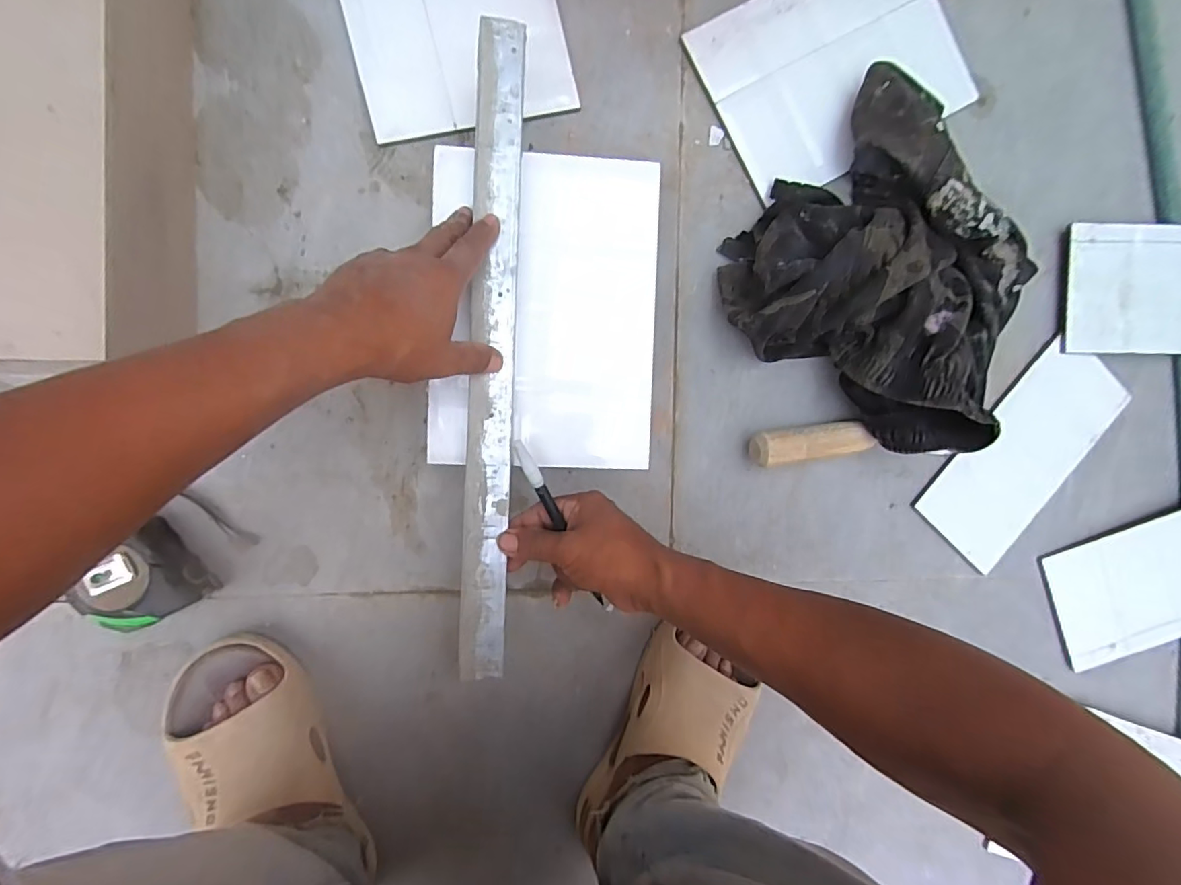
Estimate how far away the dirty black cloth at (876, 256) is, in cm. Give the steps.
Endpoints: (742, 231), (994, 442)
Physical size ≈ 29.6 cm
Apparent size = √((994 - 742)² + (442 - 231)²) = 329 px
Focal length ≈ 540 px
Distance from the camera = focal length × physical size / apparent size = 540 × 29.6 / 329 = 48.6 cm
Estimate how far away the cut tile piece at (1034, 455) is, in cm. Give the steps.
Endpoints: (1103, 362), (948, 544)
Physical size ≈ 24.7 cm
Apparent size = √((1103 - 948)² + (544 - 362)²) = 239 px
Distance from the camera = focal length × physical size / apparent size = 540 × 24.7 / 239 = 55.8 cm
